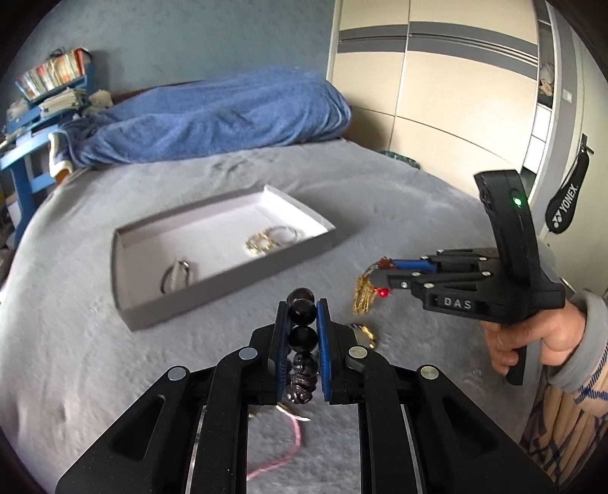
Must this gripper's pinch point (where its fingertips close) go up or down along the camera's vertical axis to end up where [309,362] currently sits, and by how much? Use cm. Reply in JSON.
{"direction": "down", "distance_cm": 1.9}

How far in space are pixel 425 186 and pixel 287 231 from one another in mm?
510

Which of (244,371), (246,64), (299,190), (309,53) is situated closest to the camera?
(244,371)

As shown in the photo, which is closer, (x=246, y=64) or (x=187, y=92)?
(x=187, y=92)

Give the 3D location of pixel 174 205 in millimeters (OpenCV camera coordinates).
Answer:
(-267, -93, 423)

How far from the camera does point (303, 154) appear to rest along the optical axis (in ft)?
2.657

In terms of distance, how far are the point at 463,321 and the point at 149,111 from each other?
1.315m

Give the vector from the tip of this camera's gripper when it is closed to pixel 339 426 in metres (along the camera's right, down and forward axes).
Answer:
(0.028, 0.106, 0.017)

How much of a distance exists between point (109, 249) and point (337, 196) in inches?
18.60

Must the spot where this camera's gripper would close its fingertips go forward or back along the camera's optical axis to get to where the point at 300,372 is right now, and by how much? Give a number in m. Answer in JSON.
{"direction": "back", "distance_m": 0.029}

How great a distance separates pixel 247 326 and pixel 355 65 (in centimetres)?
203.6

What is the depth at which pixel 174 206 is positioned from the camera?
0.424 m

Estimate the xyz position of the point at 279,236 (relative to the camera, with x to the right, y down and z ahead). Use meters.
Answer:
(-0.038, -0.022, 0.355)

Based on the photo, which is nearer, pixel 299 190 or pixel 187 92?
pixel 299 190

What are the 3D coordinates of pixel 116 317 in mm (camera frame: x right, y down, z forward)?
(-220, 78, 200)

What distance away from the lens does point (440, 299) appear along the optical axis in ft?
0.468

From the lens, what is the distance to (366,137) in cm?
161.3

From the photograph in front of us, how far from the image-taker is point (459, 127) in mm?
969

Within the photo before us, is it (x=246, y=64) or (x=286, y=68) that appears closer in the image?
(x=286, y=68)

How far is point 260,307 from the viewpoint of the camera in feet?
0.808

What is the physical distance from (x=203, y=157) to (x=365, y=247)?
2.496 ft

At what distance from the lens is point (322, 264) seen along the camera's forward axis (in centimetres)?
31.4

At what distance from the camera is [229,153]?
31.92 inches

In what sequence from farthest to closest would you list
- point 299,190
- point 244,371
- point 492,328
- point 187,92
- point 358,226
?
point 187,92 → point 299,190 → point 358,226 → point 492,328 → point 244,371

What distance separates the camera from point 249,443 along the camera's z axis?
0.131 metres

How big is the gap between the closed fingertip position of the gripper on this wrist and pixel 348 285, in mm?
166
